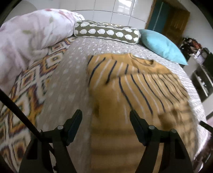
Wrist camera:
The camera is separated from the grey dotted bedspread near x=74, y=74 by 9.1 in.
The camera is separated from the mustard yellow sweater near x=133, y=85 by 8.3 in.
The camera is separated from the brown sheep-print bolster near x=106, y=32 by 15.3 in.
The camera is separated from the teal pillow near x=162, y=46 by 14.9 in.
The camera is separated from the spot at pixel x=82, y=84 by 8.3 in.
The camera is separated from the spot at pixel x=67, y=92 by 7.5 in.
